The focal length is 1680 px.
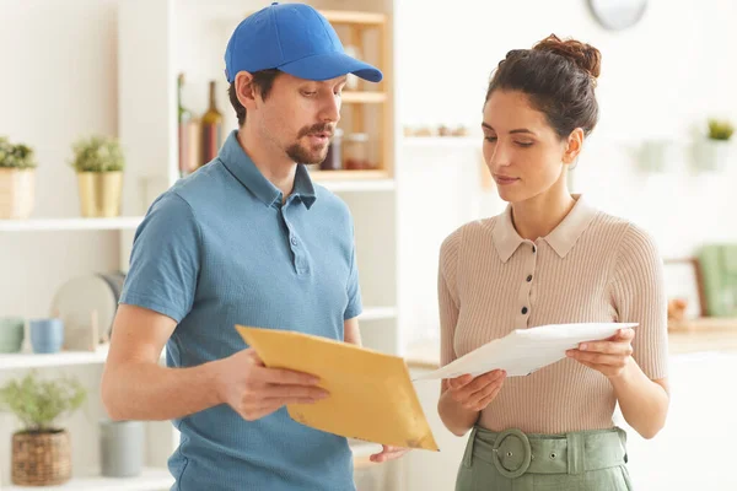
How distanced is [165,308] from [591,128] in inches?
43.4

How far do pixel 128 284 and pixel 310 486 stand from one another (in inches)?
18.4

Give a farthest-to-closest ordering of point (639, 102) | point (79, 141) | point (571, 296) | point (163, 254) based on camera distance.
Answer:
point (639, 102) > point (79, 141) > point (571, 296) > point (163, 254)

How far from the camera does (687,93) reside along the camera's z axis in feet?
25.2

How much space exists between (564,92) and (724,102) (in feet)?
15.9

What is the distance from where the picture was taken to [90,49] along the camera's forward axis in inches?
225

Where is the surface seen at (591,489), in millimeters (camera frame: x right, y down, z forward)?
(407, 446, 3065)

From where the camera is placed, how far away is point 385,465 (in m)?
5.89

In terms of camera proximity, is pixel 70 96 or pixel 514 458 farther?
pixel 70 96

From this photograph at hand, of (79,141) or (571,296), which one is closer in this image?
(571,296)

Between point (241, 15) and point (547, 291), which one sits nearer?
point (547, 291)

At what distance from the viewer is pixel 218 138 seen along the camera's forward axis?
5.64m

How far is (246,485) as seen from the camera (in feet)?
8.94

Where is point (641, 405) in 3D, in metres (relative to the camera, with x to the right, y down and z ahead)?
(0.49, 0.29, 3.02)

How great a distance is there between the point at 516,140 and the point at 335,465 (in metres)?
0.71

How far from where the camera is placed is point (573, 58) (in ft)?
10.8

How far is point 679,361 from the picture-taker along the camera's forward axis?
20.1 ft

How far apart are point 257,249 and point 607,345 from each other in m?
0.60

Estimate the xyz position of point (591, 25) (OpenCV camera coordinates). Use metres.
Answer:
(0.96, -0.94, 7.19)

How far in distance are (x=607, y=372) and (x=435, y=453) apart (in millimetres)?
2985

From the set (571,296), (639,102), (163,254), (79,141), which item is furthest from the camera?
(639,102)

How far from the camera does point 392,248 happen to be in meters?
5.97

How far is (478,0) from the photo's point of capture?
266 inches
